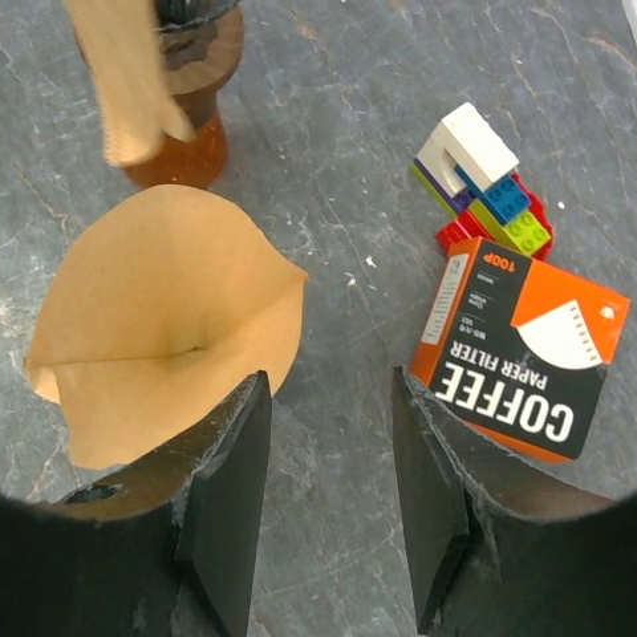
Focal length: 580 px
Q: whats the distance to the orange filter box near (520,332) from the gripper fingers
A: 307 mm from the fingertips.
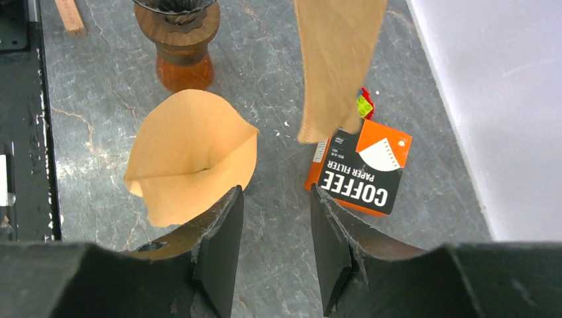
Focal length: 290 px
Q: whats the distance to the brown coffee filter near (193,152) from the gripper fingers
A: 164 mm from the fingertips.
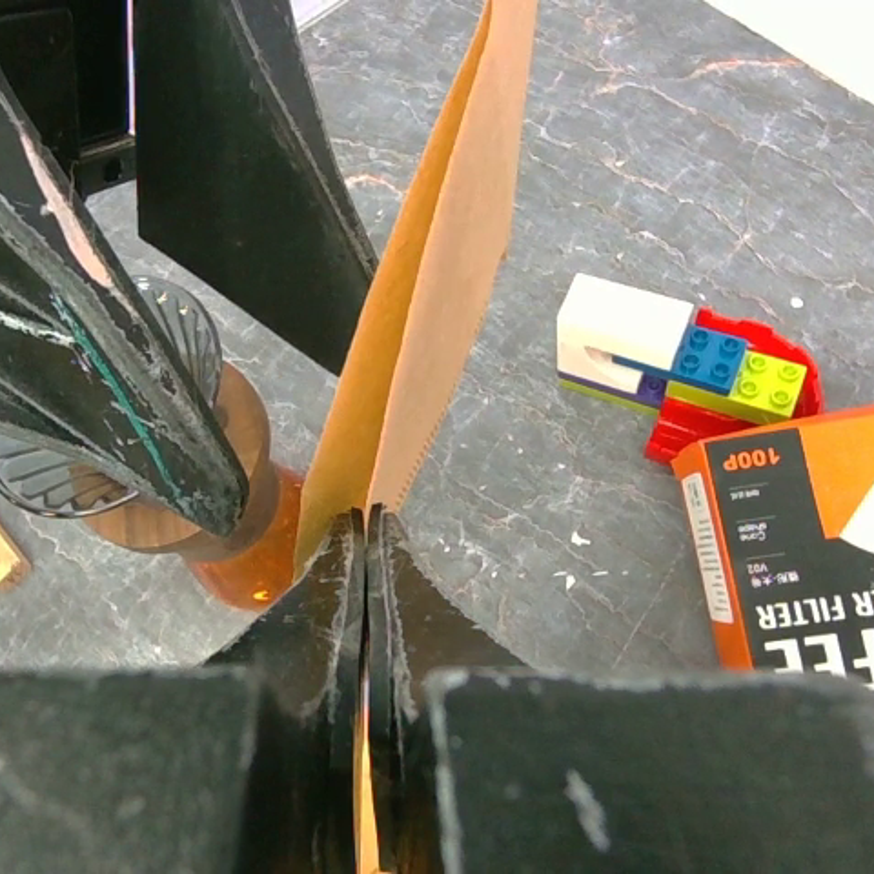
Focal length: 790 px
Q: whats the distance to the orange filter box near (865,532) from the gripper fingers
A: 303 mm from the fingertips.
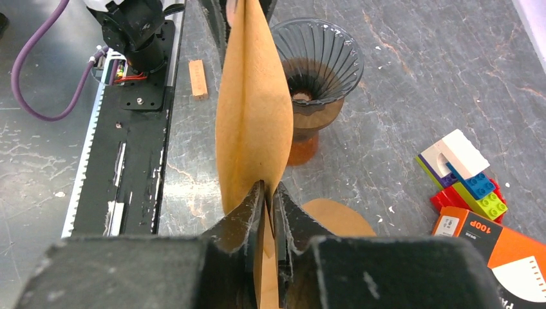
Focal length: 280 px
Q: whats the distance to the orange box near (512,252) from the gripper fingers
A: 361 mm from the fingertips.
